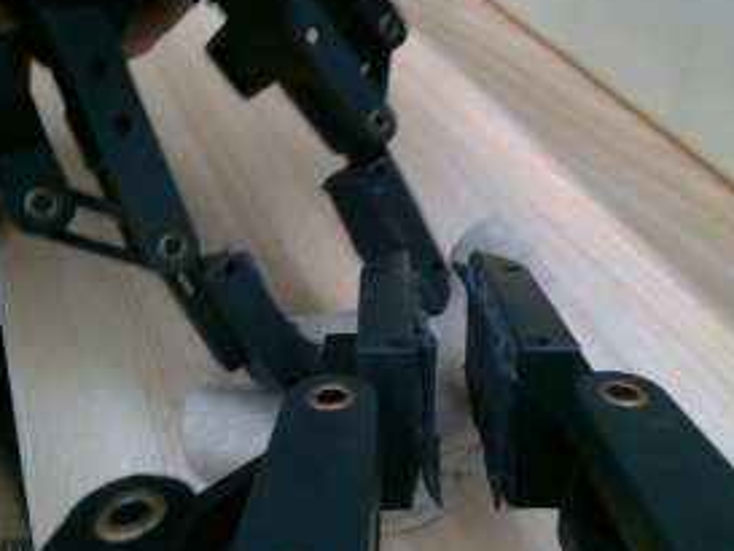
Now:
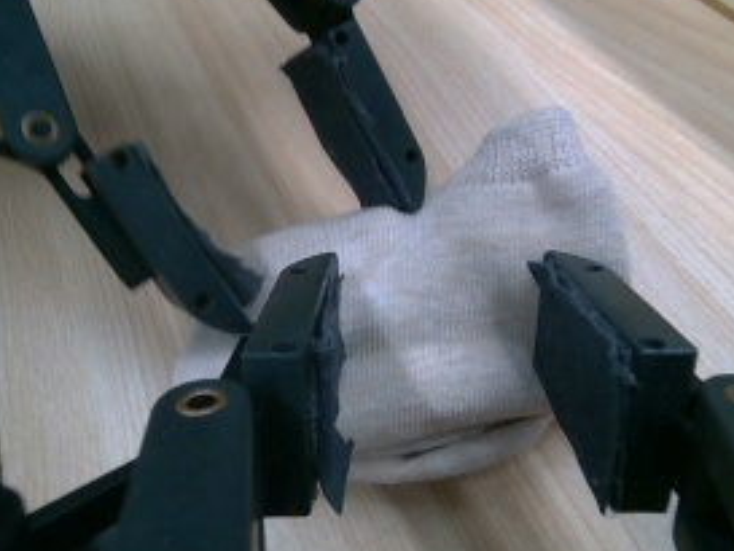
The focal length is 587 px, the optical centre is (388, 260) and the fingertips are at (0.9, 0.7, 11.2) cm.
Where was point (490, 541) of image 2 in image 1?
out of view
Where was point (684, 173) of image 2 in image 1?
[621, 270]
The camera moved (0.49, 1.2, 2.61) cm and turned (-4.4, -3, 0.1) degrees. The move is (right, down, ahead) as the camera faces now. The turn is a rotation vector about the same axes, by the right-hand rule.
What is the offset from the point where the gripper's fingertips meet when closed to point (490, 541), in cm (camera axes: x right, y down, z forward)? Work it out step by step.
Same point in image 1: out of view, so can't triangulate
Depth: about 10.9 cm
Right of the camera = (x - centre x) * depth / focal length = (490 - 388) * 10.9 / 587 = 1.9 cm
Down from the camera = (y - centre y) * depth / focal length = (541 - 260) * 10.9 / 587 = 5.2 cm
From the fingertips = (right, down, depth) - fingertips = (1.9, 5.2, 10.9) - (0.9, 0.7, 11.2) = (1.0, 4.5, -0.3) cm
Between the fingers? no
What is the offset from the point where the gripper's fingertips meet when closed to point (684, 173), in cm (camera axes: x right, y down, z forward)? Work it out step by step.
Same point in image 1: (621, 270)
Lens distortion: small
Without the rotation = (621, 270) rotated by (4.4, 3, -0.1) degrees = (658, 224)
Shift in y = 224 - 173 = 51 px
Pixels from centre = 224 - 260 = -36 px
Depth = (focal length * move down - pixels from centre * move ahead) / shift = (587 * 1.2 - (-36) * 2.61) / 51 = (704.4 - (-93.96)) / 51 = 798.36 / 51 = 15.7 cm
Right of the camera = (x - centre x) * depth / focal length = (684 - 388) * 15.7 / 587 = 7.9 cm
Down from the camera = (y - centre y) * depth / focal length = (173 - 260) * 15.7 / 587 = -2.3 cm
From the fingertips = (right, down, depth) - fingertips = (7.9, -2.3, 15.7) - (0.9, 0.7, 11.2) = (7.0, -3.0, 4.5) cm
Between the fingers? no
